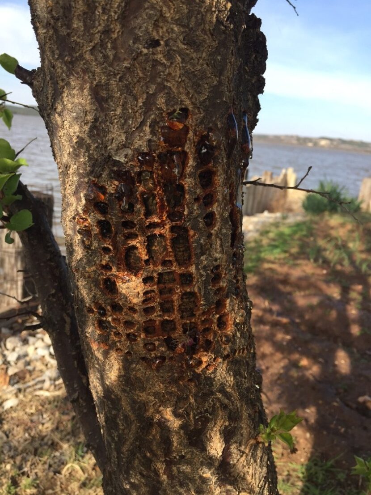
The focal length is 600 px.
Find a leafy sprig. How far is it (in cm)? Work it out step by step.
Position in the image: (280, 429)
Endpoints: (261, 440), (302, 417)
Span in pixels = √((302 - 261)² + (440 - 417)²) = 47 px
Real span ≈ 4.0 cm
Depth = focal length · real span / span in pixels = 600 · 4.0 / 47 = 51.1 cm
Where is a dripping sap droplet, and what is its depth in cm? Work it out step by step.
Position in the image: (231, 133)
Endpoints: (229, 158), (231, 107)
Span in pixels = √((231 - 229)² + (158 - 107)²) = 51 px
Real span ≈ 3.8 cm
Depth = focal length · real span / span in pixels = 600 · 3.8 / 51 = 44.7 cm
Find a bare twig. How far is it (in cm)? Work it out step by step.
Position in the image: (302, 189)
Endpoints: (243, 181), (361, 222)
Span in pixels = √((361 - 243)² + (222 - 181)²) = 125 px
Real span ≈ 11.6 cm
Depth = focal length · real span / span in pixels = 600 · 11.6 / 125 = 55.7 cm
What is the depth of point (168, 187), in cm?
43.1
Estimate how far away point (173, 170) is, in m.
0.43
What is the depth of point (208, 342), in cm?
47.3
